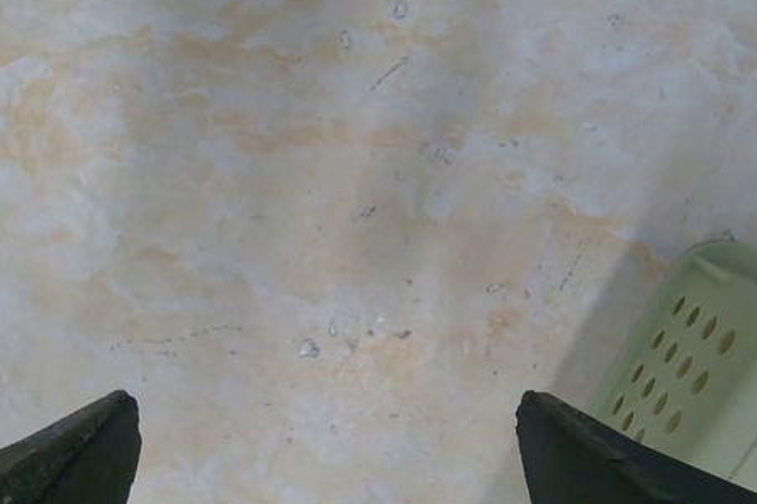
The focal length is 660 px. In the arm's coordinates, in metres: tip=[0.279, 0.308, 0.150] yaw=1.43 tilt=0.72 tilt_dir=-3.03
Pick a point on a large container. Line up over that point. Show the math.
Large container: at (747, 375)
Spot straight below the gripper: (404, 308)
Offset right in the image ≈ 0.106 m
Offset up in the image ≈ -0.001 m
Image right, in the arm's axes = (cos(yaw), sin(yaw)) = (cos(1.43), sin(1.43)) = (0.140, 0.990)
Image up, in the arm's axes = (-sin(yaw), cos(yaw)) = (-0.990, 0.140)
Move = offset right · image right + offset up · image up = 0.106 · (0.140, 0.990) + (-0.001) · (-0.990, 0.140) = (0.016, 0.105) m
New position = tip + move = (0.279, 0.308) + (0.016, 0.105) = (0.295, 0.413) m
Distance to move = √(0.016² + 0.105²) = 0.106 m
Lined up already (within 0.02 m)? 0.106 ≥ 0.02, so no
